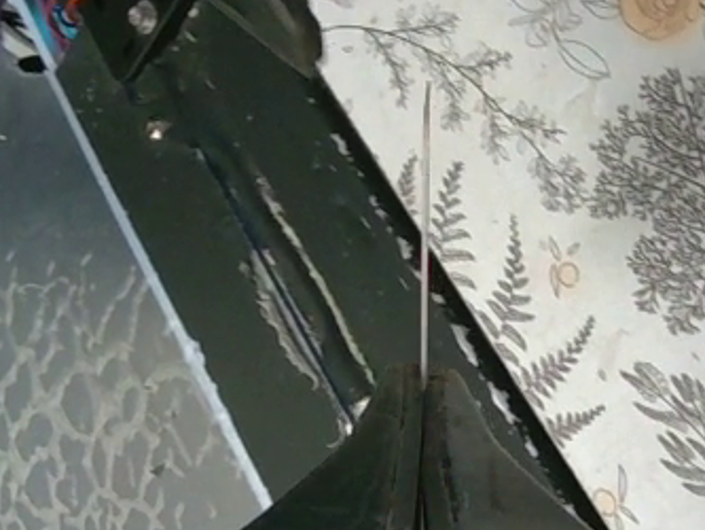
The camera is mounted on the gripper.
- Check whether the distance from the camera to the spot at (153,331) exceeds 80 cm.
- No.
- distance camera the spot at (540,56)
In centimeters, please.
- Approx. 29.3 cm.
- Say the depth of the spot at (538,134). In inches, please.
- Approx. 11.6 in.
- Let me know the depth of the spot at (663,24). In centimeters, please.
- Approx. 26.5 cm.
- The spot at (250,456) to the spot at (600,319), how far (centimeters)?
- Approx. 17.2 cm.
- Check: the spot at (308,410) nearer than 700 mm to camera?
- Yes.
